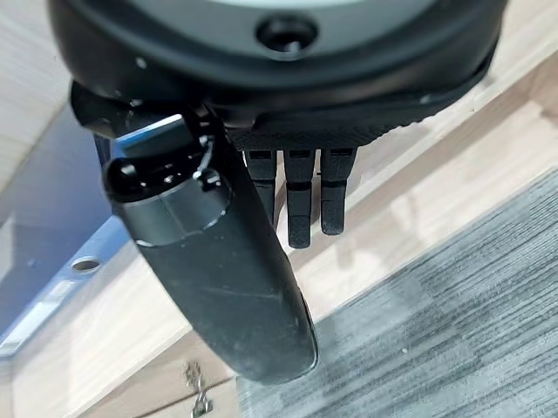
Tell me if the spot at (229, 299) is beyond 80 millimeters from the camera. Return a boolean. False
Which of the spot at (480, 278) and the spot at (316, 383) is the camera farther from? The spot at (316, 383)
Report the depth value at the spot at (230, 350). 73 millimeters
